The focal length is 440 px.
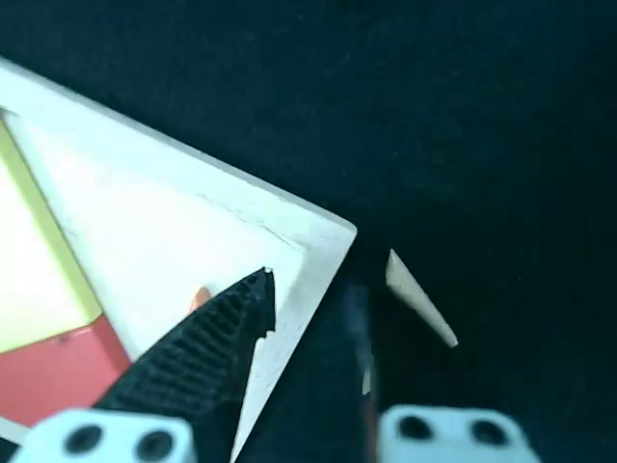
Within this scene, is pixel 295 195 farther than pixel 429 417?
Yes

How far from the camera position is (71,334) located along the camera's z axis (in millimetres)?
142

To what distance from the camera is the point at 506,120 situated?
0.12 meters

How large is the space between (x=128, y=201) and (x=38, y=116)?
0.110 feet

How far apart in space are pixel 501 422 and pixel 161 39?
12.2 centimetres

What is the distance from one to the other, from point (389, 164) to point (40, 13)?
0.11 meters

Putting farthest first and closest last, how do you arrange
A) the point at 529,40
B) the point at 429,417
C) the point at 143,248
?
the point at 143,248 > the point at 529,40 > the point at 429,417

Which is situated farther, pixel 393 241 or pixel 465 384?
pixel 393 241

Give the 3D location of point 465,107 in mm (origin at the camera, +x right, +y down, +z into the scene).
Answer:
(46, -33, 124)

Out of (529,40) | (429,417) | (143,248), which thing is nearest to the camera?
(429,417)

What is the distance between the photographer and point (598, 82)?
121 mm

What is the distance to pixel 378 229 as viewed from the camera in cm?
13.5

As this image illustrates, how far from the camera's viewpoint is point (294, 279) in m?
0.14

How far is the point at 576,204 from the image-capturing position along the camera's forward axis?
5.13 inches

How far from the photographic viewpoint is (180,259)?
14.0 centimetres

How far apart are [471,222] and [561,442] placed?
0.294ft

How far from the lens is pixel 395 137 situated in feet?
0.42

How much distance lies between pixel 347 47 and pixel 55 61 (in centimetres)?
8.3

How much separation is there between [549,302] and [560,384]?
0.03m

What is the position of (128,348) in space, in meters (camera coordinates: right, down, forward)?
(-0.059, 0.042, 0.150)

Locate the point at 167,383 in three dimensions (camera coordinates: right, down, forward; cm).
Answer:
(-2.6, 3.1, 8.6)

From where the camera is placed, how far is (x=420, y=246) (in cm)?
13.6

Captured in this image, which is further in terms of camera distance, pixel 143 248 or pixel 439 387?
pixel 143 248
